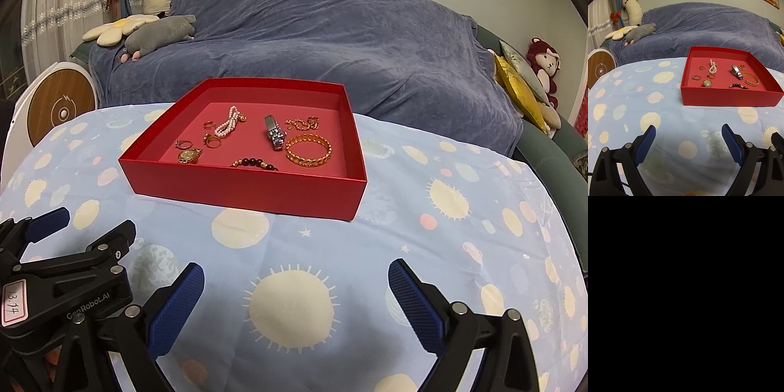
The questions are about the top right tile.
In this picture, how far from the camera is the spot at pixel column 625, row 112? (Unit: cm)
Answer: 19 cm
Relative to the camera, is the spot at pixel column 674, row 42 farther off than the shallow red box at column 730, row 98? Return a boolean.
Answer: true
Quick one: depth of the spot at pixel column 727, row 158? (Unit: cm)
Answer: 11 cm
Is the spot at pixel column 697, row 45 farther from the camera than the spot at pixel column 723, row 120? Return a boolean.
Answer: true
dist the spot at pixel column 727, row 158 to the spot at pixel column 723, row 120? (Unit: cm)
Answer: 7 cm
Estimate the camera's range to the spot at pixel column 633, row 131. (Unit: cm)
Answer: 15 cm
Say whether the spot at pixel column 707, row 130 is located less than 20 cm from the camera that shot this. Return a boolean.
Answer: true
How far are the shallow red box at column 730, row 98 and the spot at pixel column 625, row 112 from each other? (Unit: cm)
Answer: 23 cm
